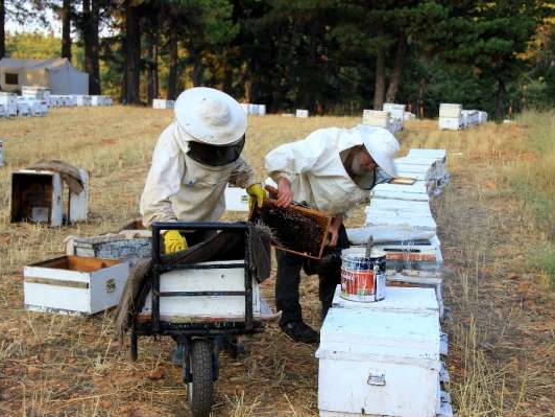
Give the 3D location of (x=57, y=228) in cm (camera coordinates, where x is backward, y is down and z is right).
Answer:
(-811, 23, -250)

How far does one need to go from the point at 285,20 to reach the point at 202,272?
1497 inches

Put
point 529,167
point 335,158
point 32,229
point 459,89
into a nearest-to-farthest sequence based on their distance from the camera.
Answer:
point 335,158 → point 32,229 → point 529,167 → point 459,89

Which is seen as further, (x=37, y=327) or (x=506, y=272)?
(x=506, y=272)

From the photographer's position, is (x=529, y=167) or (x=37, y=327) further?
(x=529, y=167)

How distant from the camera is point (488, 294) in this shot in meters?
6.08

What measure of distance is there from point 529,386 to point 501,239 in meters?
3.90

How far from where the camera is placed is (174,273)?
12.2ft

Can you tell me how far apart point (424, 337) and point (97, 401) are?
1.77 meters

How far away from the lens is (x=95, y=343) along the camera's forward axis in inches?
189

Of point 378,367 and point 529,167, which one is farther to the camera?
point 529,167

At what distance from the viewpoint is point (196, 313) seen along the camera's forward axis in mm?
3769

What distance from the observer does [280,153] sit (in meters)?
4.73

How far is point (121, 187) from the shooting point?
10.9 meters

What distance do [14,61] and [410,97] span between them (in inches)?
946

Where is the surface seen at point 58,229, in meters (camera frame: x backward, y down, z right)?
(-8.07, 0.24, -2.48)

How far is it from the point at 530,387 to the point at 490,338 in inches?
32.8

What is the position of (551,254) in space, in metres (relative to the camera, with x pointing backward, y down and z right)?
(-6.79, 0.44, 2.60)

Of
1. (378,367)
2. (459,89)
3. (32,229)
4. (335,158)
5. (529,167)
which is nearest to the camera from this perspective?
(378,367)

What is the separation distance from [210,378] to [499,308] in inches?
115

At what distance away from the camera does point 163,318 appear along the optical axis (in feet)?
12.3

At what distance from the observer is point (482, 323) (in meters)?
5.38

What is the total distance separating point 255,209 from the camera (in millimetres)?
4874
